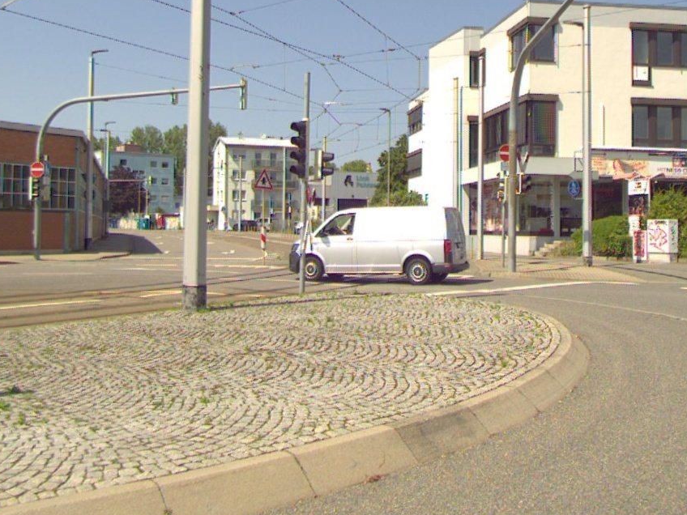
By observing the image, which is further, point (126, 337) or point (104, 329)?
point (104, 329)

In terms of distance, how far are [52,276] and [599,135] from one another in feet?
86.5

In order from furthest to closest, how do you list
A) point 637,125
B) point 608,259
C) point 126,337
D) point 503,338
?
point 637,125
point 608,259
point 126,337
point 503,338

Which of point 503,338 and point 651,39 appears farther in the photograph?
point 651,39

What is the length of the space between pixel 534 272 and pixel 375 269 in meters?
4.98

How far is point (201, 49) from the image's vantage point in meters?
12.1

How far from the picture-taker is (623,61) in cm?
3703

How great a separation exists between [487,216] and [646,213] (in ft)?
48.3

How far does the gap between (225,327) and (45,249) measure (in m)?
28.0

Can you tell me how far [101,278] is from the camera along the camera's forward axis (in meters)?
20.1

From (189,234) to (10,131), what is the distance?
27.6m

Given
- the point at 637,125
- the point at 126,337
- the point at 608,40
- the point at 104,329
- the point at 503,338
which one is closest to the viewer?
the point at 503,338

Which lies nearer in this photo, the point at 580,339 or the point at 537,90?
the point at 580,339

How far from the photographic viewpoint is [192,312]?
37.7 feet

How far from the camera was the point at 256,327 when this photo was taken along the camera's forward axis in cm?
948

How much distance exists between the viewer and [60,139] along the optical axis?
125 feet

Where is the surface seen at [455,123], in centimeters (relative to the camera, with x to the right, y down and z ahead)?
(619, -713, 4366)

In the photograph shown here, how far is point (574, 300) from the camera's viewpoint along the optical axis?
45.2 feet

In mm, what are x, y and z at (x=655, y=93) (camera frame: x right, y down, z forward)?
(14802, -7498, 37312)

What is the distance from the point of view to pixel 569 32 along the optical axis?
3667 cm

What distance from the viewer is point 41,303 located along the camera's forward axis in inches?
575

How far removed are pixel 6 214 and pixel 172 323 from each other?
88.4 ft

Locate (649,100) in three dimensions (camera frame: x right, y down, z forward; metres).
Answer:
(14.51, -7.14, 37.35)
